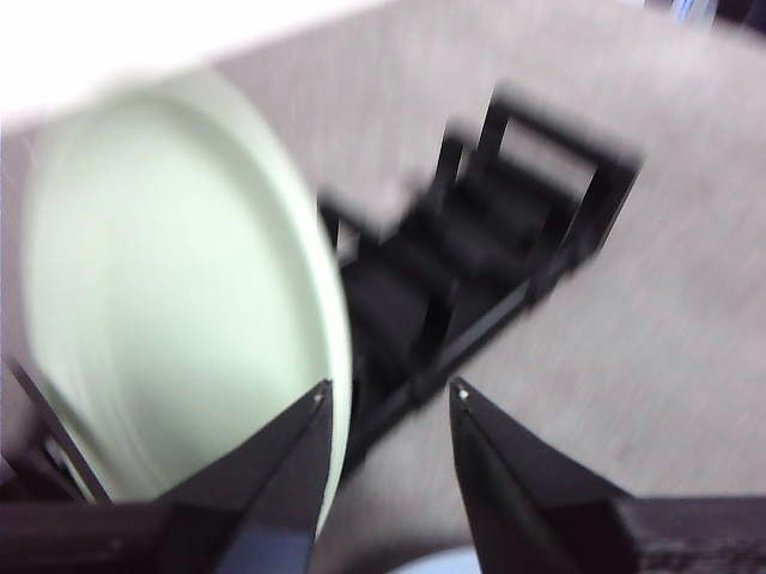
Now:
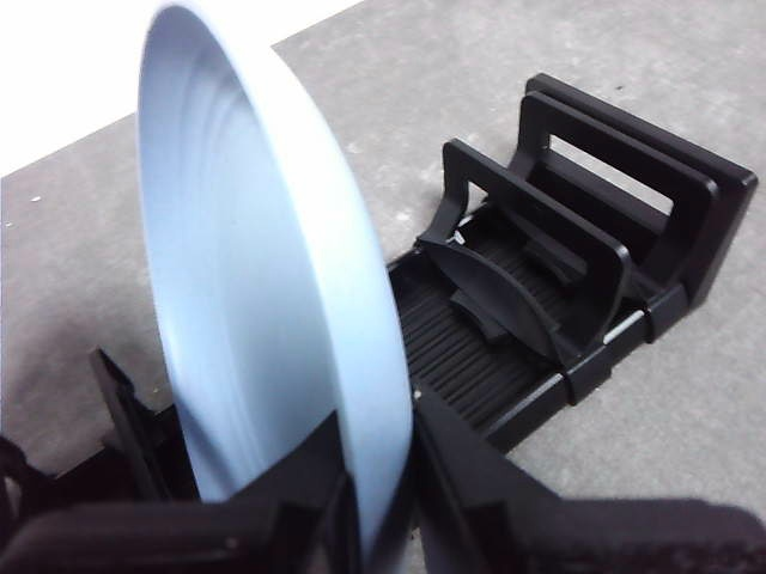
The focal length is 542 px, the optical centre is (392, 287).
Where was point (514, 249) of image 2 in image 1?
[482, 211]
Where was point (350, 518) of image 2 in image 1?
on the gripper
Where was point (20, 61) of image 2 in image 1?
[25, 24]
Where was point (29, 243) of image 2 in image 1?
[34, 191]
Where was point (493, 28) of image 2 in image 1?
[430, 60]
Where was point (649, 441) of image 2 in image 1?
[580, 329]
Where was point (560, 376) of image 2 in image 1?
[528, 286]
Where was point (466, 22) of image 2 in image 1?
[407, 52]
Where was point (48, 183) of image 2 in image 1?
[37, 140]
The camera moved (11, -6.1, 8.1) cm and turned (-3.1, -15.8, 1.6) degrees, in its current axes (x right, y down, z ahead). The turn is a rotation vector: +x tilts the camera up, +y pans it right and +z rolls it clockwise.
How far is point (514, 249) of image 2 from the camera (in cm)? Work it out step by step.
Same point in image 1: (482, 211)
Lens distortion: small
Without the rotation = (482, 211) rotated by (3.1, 15.8, -1.6) degrees = (646, 167)
Parallax in x = 646 - 514 = 132 px
Pixels from centre = 646 - 392 = 254 px
Depth = (focal length * move right - pixels from centre * move ahead) / parallax = (542 * 11 - 254 * 8.1) / 132 = (5962 - 2057.4) / 132 = 3904.6 / 132 = 29.6 cm
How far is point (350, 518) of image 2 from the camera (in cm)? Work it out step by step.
Same point in image 1: it moves with the camera, so can't triangulate
Depth ≈ 9.2 cm
